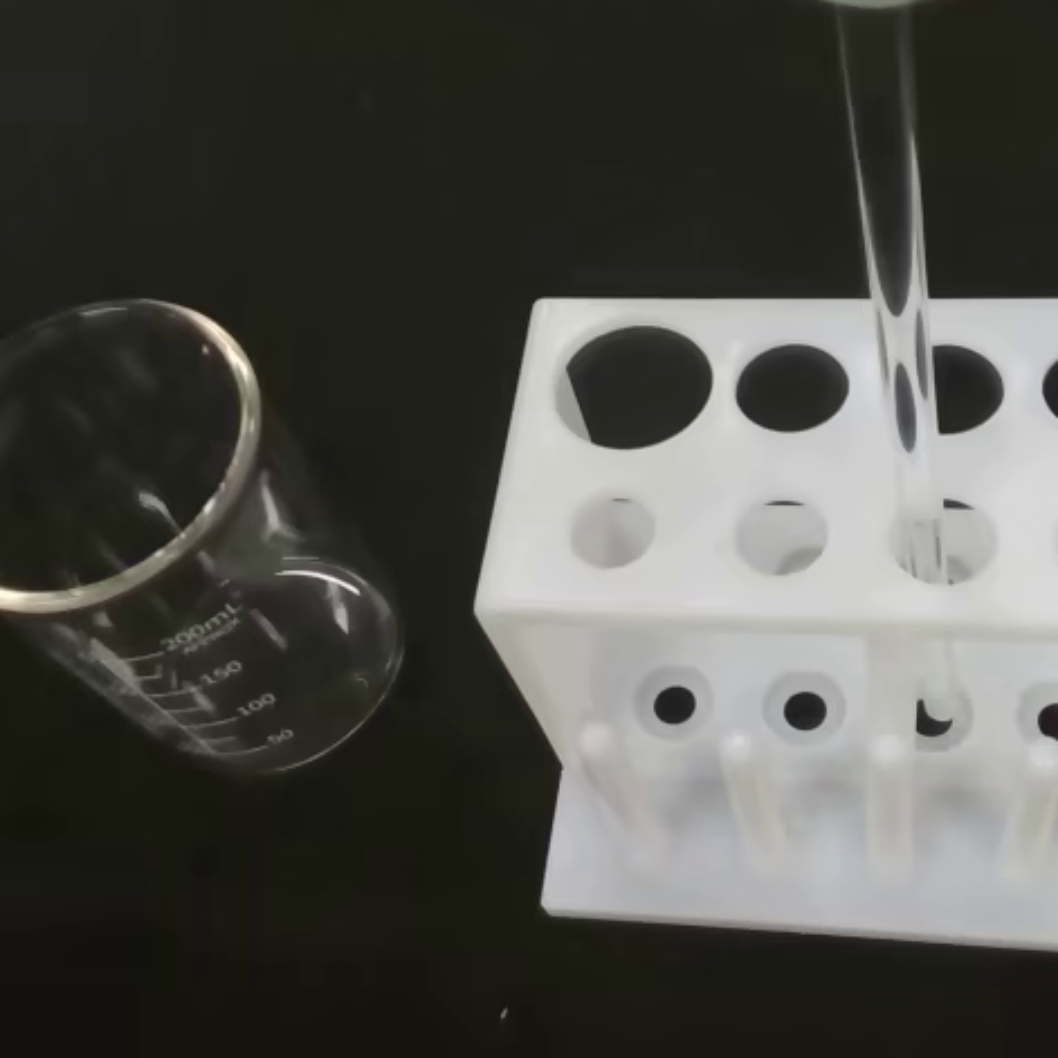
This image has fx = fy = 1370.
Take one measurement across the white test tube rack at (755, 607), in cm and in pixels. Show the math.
Actual size ≈ 13.3 cm
Edge pixels: (954, 302), (954, 940)
Size in the image = 940 - 302 = 638 px
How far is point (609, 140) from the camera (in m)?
0.420
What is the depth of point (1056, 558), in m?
0.237
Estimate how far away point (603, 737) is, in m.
0.250
